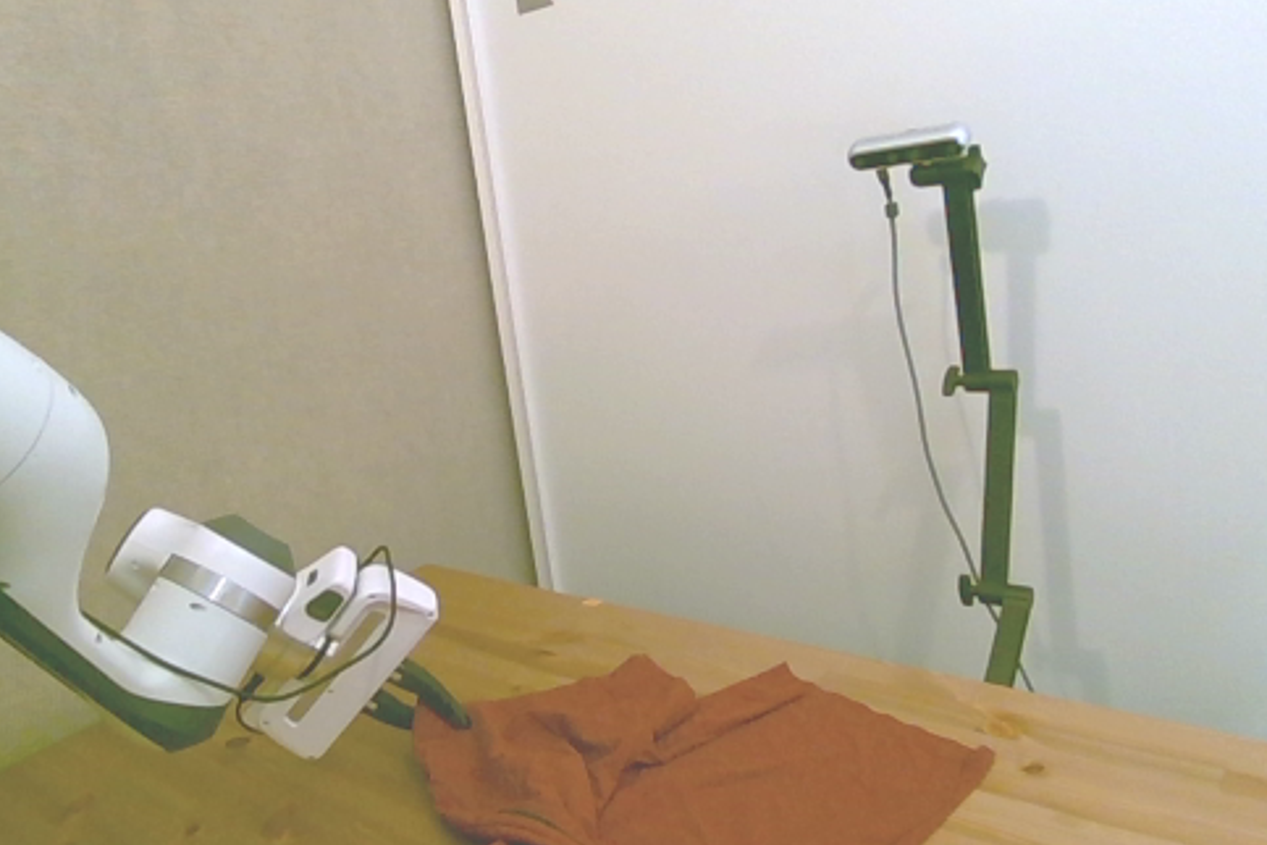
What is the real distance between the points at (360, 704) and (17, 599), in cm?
37.5
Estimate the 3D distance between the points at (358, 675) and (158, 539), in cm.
21.7
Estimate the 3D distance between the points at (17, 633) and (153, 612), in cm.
13.1
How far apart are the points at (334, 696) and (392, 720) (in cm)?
6.1
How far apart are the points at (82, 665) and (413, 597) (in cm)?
28.8
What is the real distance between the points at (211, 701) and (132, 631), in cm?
7.8
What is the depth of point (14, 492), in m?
0.582
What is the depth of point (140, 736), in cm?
74.5
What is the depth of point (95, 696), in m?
0.703
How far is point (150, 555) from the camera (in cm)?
81.2
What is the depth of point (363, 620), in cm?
91.0
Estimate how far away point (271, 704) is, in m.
0.926
